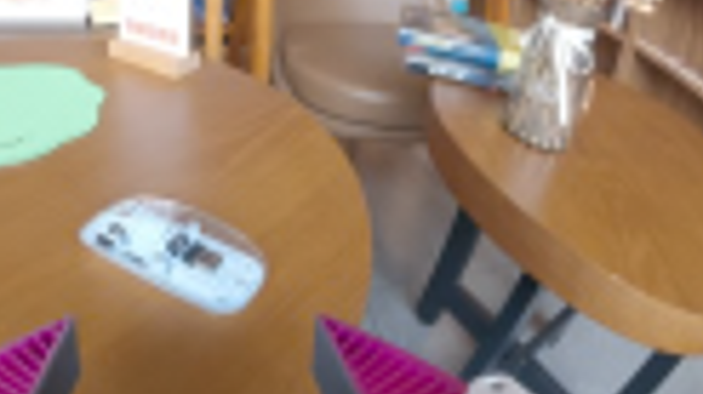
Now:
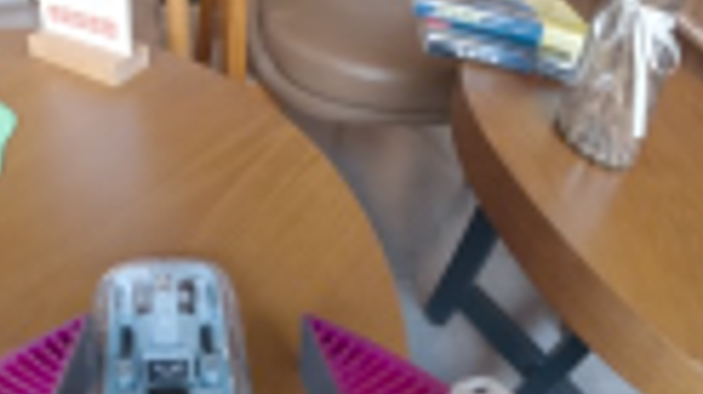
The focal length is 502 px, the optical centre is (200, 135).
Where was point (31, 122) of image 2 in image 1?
[112, 98]
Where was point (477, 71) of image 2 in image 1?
[446, 86]
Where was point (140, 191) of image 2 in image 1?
[196, 136]
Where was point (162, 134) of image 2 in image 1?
[210, 107]
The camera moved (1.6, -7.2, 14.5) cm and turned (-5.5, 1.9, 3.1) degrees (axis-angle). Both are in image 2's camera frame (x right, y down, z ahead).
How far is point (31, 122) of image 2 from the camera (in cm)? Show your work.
Match in image 1: (112, 98)
Lens distortion: too large to triangulate
Depth ≈ 33.8 cm
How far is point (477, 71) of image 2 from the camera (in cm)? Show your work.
Match in image 1: (446, 86)
Lens distortion: too large to triangulate
Depth ≈ 41.7 cm
